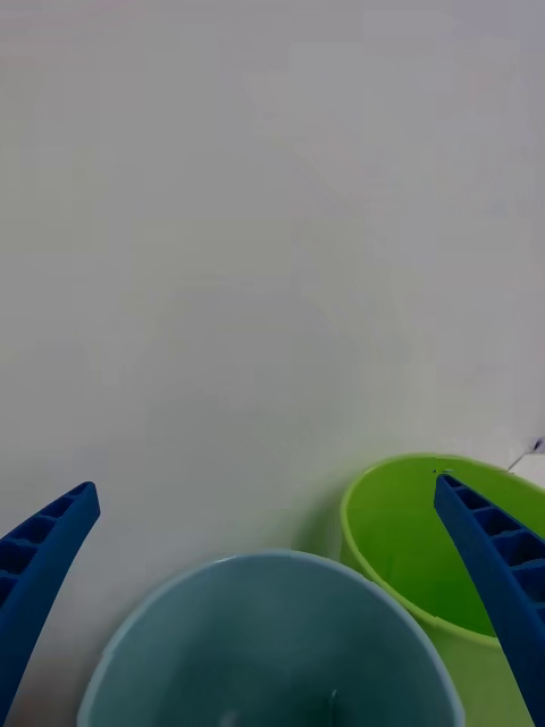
Does the light blue bin @ (260, 637) sit beyond the 70 centimeters mark from the camera?
Options: Yes | No

No

Does pixel (303, 691) sit beyond the 60 centimeters mark from the camera?
Options: No | Yes

No

Does the lime green bin @ (397, 535) sit beyond the 50 centimeters mark from the camera?
Options: No | Yes

No

Does pixel (158, 516) sit beyond the 30 centimeters mark from the camera?
Options: Yes | No

No

Does pixel (416, 414) sit beyond the 23 centimeters mark from the camera?
Options: Yes | No

Yes

Does pixel (425, 411) sit beyond the 20 centimeters mark from the camera?
Options: No | Yes

Yes

